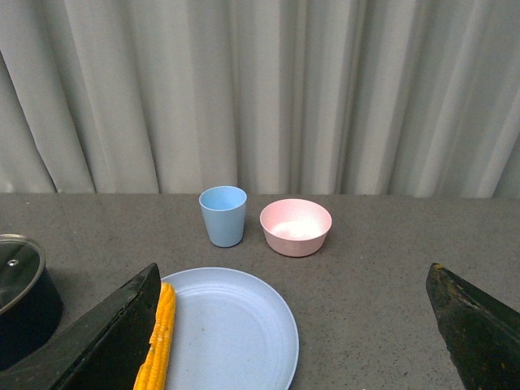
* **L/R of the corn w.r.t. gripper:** Left
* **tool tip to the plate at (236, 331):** 0.334 m
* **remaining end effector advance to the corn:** 0.107 m
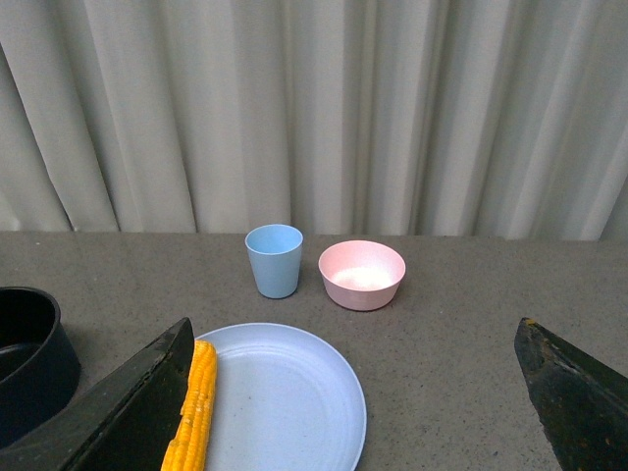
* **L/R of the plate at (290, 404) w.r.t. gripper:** Left
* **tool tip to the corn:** 0.284 m
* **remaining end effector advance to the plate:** 0.182 m
